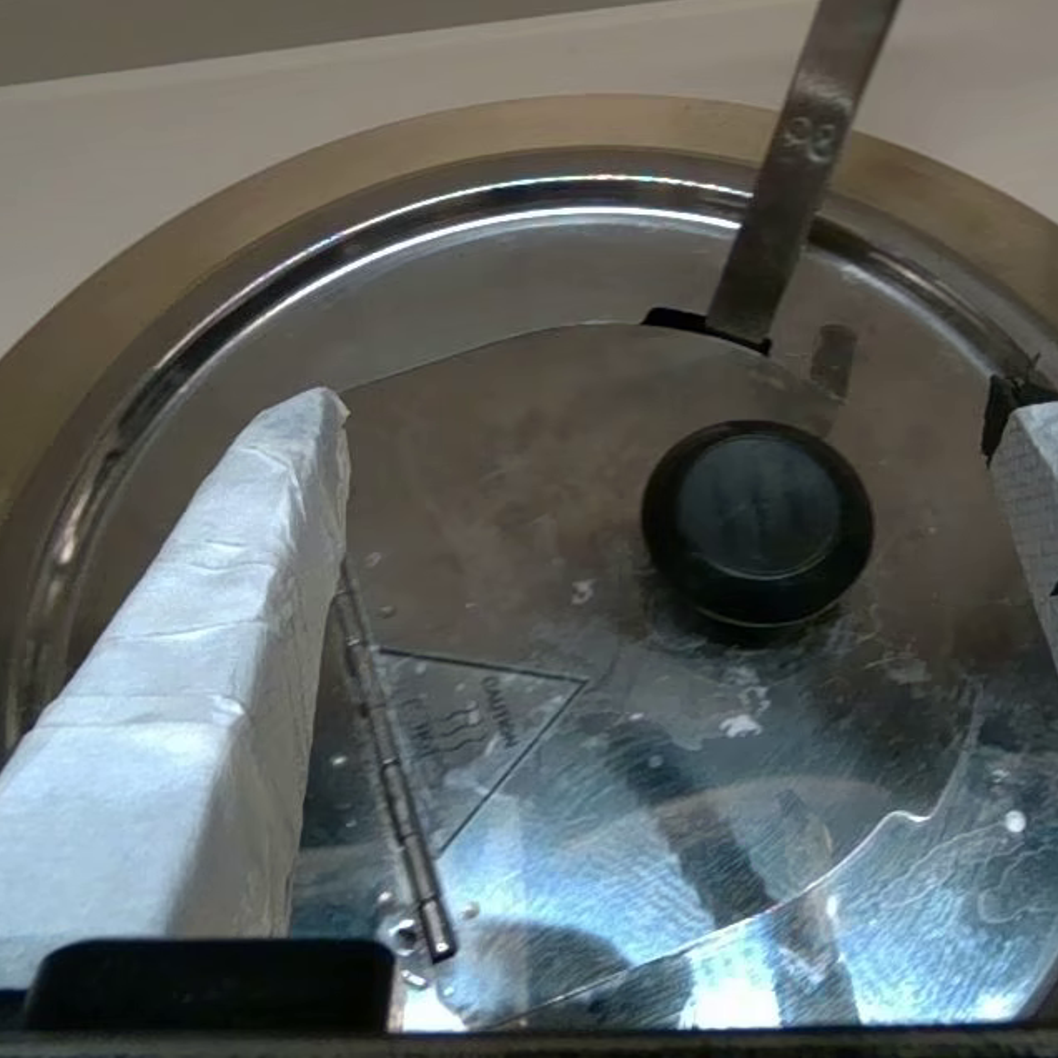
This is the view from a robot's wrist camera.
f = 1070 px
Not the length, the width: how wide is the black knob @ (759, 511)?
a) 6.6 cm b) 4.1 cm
b)
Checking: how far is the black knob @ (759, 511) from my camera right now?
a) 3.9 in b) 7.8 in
b)
